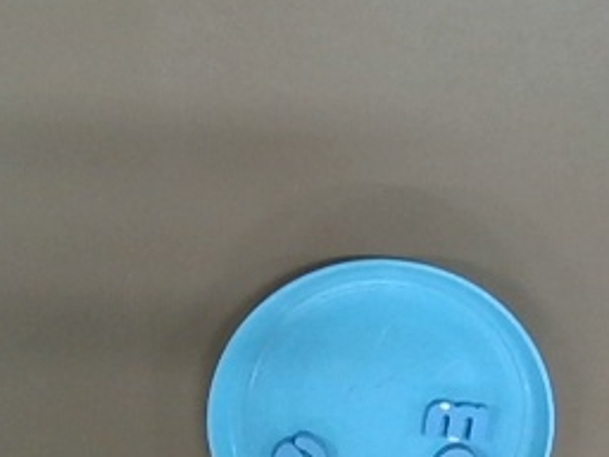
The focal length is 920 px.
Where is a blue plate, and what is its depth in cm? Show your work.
Location: (381, 396)
Edge pixels: (208, 420), (553, 420)
Size in the image = 553 - 208 = 345 px
True size ≈ 19.7 cm
Distance from the camera = focal length × true size / size in the image = 920 × 19.7 / 345 = 52.5 cm
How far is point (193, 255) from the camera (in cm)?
52.0
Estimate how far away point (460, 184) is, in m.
0.514
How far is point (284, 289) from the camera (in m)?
0.500
